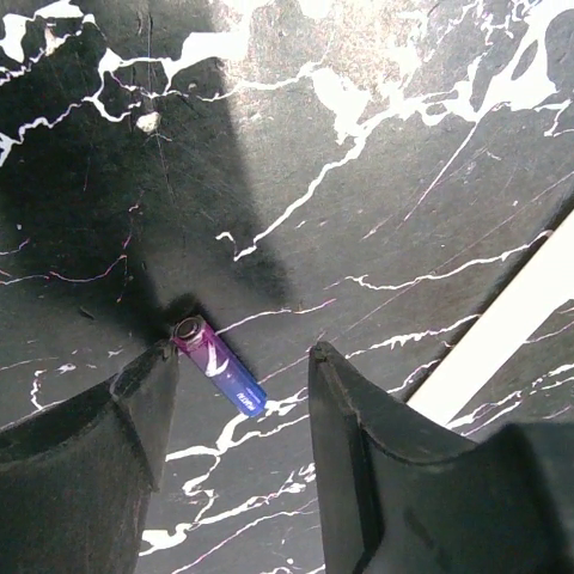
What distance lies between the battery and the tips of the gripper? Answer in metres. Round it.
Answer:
0.01 m
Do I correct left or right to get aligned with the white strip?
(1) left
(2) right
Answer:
2
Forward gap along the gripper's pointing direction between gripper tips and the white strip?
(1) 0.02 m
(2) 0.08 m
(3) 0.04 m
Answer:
3
